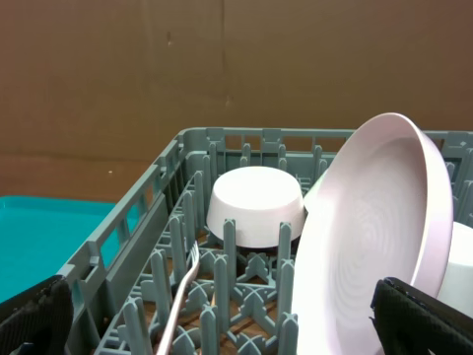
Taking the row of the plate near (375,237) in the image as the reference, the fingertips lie below it.
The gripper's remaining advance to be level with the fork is 4.0 in.
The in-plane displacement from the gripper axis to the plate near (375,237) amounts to 4.5 in to the right and 2.7 in down.
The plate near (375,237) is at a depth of 9.4 in.
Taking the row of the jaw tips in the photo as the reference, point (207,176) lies above it.
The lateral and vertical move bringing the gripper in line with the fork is 1.7 in to the left and 5.8 in down.
